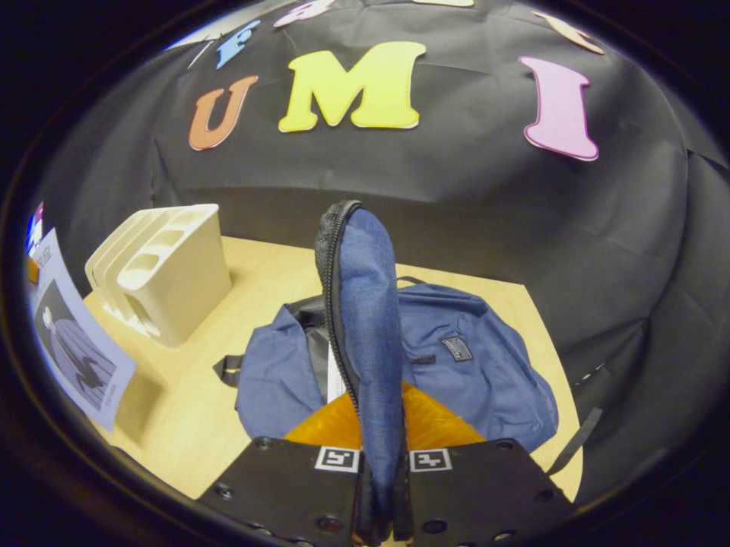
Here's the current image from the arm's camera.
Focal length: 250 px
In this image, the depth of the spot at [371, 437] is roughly 8 centimetres.
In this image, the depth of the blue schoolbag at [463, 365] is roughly 25 centimetres.
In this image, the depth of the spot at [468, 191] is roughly 44 centimetres.
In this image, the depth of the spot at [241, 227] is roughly 71 centimetres.
